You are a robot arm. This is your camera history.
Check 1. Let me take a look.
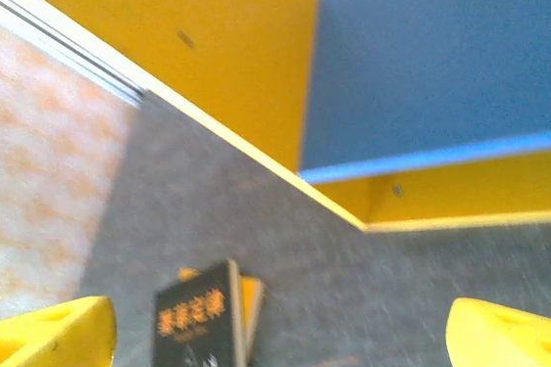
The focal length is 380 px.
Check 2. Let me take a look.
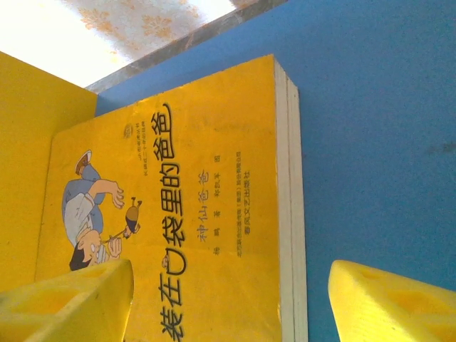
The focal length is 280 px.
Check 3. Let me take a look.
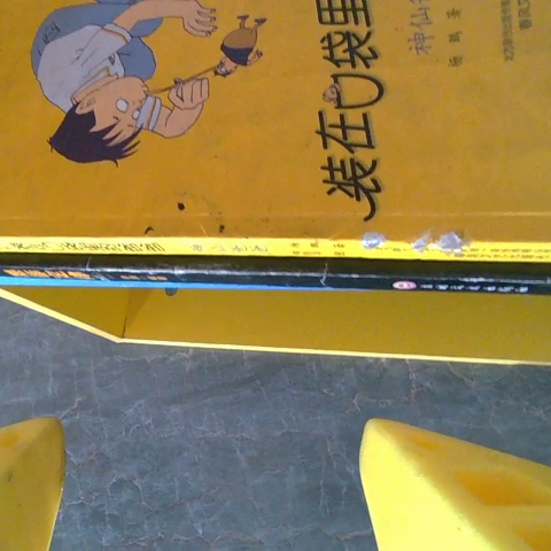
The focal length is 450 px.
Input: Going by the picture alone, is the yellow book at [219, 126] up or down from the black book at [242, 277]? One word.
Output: Up.
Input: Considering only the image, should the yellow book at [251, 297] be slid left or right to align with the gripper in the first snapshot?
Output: Right.
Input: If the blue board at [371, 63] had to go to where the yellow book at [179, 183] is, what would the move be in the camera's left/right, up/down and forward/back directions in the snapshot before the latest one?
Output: Left by 9.5 cm, down by 5.9 cm, forward by 1.4 cm.
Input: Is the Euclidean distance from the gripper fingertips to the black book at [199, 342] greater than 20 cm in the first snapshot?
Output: Yes.
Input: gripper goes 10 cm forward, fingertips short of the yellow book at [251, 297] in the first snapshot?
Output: Yes.
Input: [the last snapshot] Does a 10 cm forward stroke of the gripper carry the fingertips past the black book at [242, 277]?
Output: Yes.
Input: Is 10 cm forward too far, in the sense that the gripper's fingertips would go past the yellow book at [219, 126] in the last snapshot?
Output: Yes.
